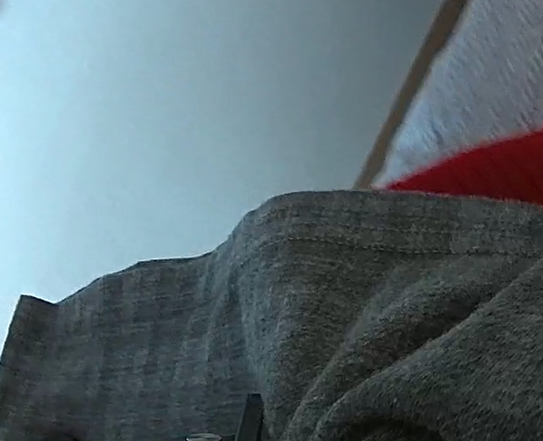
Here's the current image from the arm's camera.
Estimate the distance from the camera to point column 23, row 278. Answer in a sentence. From the lens, point column 23, row 278 is about 114.3 centimeters away.
Has point column 252, row 119 got more than 300 centimeters of space between it and the camera? Return a boolean. False
How far away from the viewer does point column 281, row 158 sit? Answer in a sentence. The distance between the camera and point column 281, row 158 comes out to 136.9 centimeters.
Estimate the camera's range to point column 518, row 22. Answer in a sentence. The image puts point column 518, row 22 at a depth of 45.3 centimeters.
